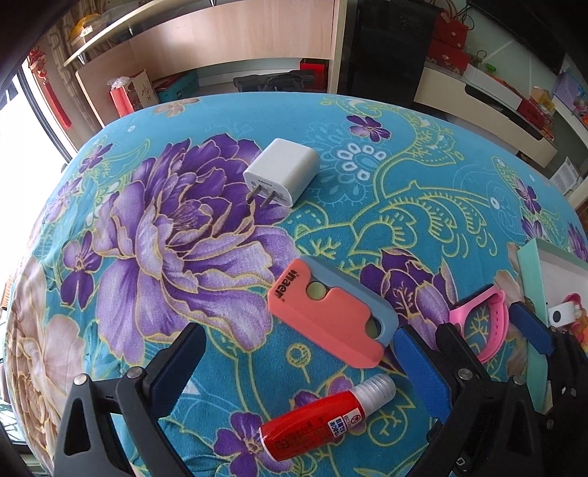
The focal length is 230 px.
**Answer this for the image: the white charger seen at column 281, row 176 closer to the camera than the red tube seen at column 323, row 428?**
Nope.

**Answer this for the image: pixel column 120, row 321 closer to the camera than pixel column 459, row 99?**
Yep.

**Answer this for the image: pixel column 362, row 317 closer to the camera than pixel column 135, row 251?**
Yep.

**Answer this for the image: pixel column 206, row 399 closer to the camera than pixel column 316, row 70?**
Yep.

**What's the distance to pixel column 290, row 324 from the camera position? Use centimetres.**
11.3

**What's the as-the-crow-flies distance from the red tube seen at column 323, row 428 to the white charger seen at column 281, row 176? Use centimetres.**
14.9

